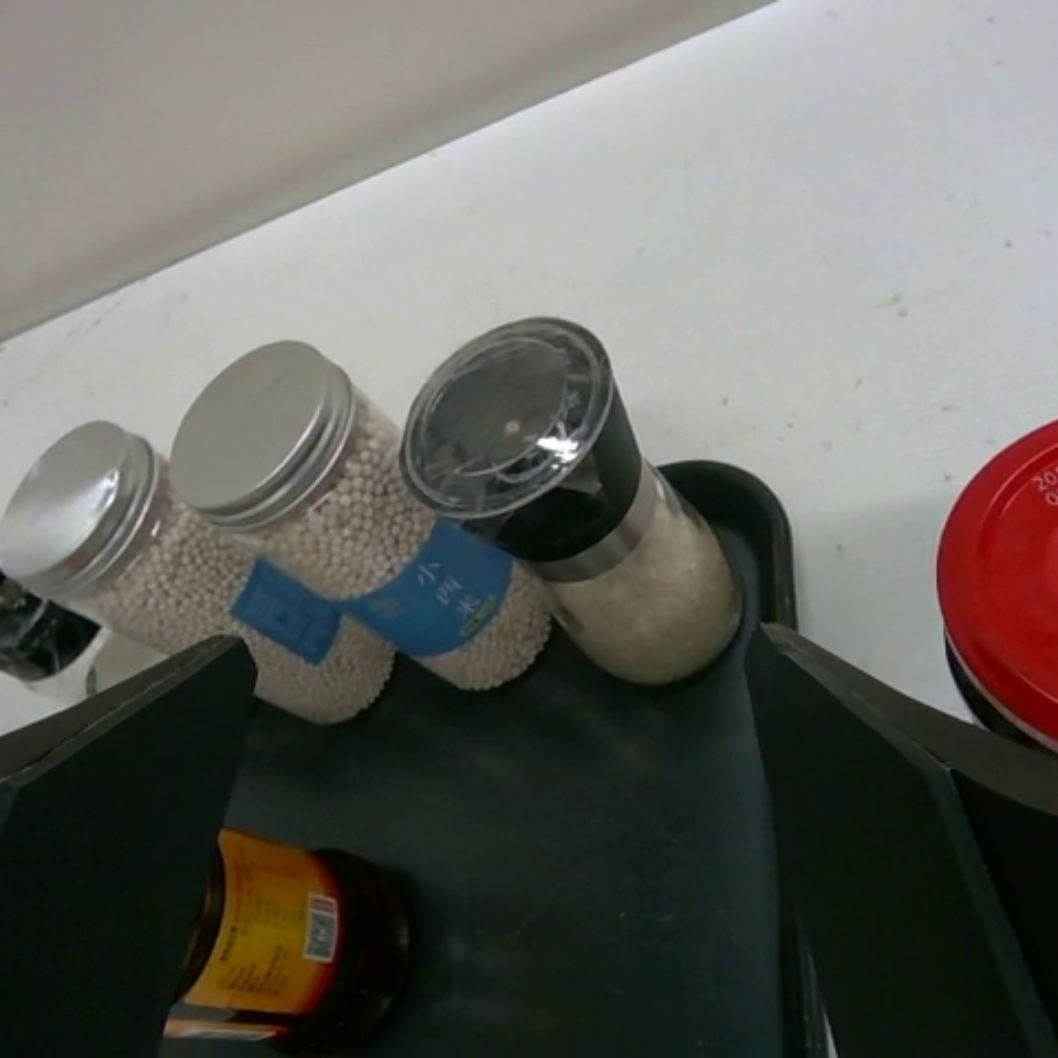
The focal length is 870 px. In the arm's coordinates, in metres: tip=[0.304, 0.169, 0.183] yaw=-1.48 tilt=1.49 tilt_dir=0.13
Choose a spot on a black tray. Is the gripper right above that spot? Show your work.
Black tray: pixel (574, 825)
Going straight down, the gripper lands at: (758, 860)
Gap right in the image ≈ -0.061 m
Gap up in the image ≈ 0.020 m
Image right, in the arm's axes = (cos(yaw), sin(yaw)) = (cos(-1.48), sin(-1.48)) = (0.091, -0.996)
Image up, in the arm's axes = (-sin(yaw), cos(yaw)) = (0.996, 0.091)
Move = gap right · image right + gap up · image up = -0.061 · (0.091, -0.996) + 0.020 · (0.996, 0.091) = (0.014, 0.063) m
Goal = tip + move = (0.304, 0.169) + (0.014, 0.063) = (0.318, 0.232) m
Distance to move = √(0.014² + 0.063²) = 0.065 m
Lined up (within 0.02 m)? 0.065 ≥ 0.02, so no
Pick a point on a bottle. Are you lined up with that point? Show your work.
Bottle: pixel (298, 946)
Going straight down, the gripper lands at: (758, 860)
Gap right in the image ≈ -0.125 m
Gap up in the image ≈ -0.023 m
Image right, in the arm's axes = (cos(yaw), sin(yaw)) = (cos(-1.48), sin(-1.48)) = (0.091, -0.996)
Image up, in the arm's axes = (-sin(yaw), cos(yaw)) = (0.996, 0.091)
Move = gap right · image right + gap up · image up = -0.125 · (0.091, -0.996) + (-0.023) · (0.996, 0.091) = (-0.034, 0.122) m
Goal = tip + move = (0.304, 0.169) + (-0.034, 0.122) = (0.270, 0.291) m
Distance to move = √((-0.034)² + 0.122²) = 0.127 m
Lined up (within 0.02 m)? 0.127 ≥ 0.02, so no
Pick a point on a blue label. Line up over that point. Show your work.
Blue label: pixel (274, 605)
Going straight down, the gripper lands at: (758, 860)
Gap right in the image ≈ -0.139 m
Gap up in the image ≈ 0.089 m
Image right, in the arm's axes = (cos(yaw), sin(yaw)) = (cos(-1.48), sin(-1.48)) = (0.091, -0.996)
Image up, in the arm's axes = (-sin(yaw), cos(yaw)) = (0.996, 0.091)
Move = gap right · image right + gap up · image up = -0.139 · (0.091, -0.996) + 0.089 · (0.996, 0.091) = (0.076, 0.147) m
Goal = tip + move = (0.304, 0.169) + (0.076, 0.147) = (0.380, 0.316) m
Distance to move = √(0.076² + 0.147²) = 0.165 m
Lined up before moving (within 0.02 m)? 0.165 ≥ 0.02, so no
